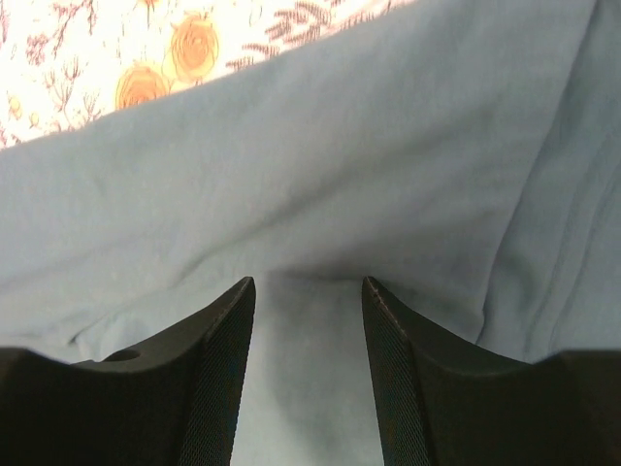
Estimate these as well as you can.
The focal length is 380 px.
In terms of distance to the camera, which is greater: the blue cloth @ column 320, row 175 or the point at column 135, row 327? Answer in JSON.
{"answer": "point at column 135, row 327"}
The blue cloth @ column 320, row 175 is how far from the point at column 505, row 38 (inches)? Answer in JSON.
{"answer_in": 3.1}
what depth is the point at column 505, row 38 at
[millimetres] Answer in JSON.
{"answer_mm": 120}
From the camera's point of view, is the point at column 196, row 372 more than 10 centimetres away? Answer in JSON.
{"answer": false}
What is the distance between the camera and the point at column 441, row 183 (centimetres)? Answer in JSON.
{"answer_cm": 13.6}
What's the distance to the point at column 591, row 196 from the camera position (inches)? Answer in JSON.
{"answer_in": 4.6}
